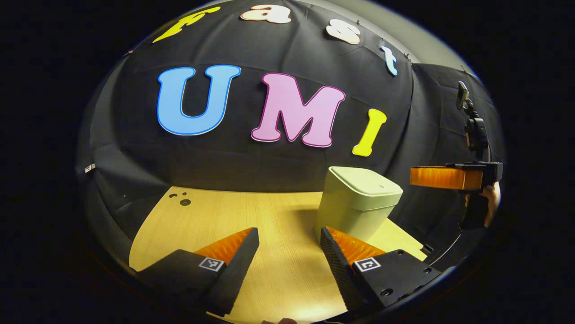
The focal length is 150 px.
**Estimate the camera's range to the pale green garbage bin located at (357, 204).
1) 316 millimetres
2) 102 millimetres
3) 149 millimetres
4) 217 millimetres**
1

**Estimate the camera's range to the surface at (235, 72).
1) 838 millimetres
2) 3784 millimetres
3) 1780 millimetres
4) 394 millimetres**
4

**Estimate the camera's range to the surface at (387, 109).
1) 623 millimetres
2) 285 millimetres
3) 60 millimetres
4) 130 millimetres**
1

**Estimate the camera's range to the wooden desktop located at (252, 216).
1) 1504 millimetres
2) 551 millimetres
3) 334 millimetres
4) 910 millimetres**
2

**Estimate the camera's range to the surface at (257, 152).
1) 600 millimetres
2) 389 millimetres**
1

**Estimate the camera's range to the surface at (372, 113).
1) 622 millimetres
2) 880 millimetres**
1

